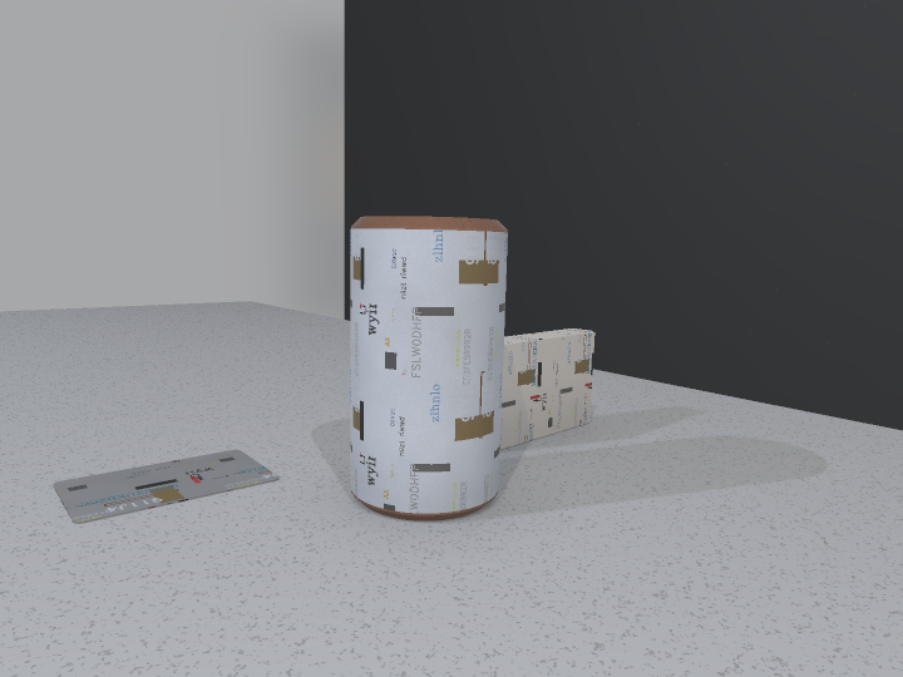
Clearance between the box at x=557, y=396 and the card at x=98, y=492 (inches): 4.2
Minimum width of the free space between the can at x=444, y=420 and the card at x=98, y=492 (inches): 1.5
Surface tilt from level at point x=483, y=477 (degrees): 90
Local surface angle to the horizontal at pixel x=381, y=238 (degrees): 90
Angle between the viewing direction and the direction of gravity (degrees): 82
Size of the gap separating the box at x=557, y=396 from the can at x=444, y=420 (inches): 1.4
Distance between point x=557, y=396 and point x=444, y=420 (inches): 5.9
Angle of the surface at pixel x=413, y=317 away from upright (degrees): 0
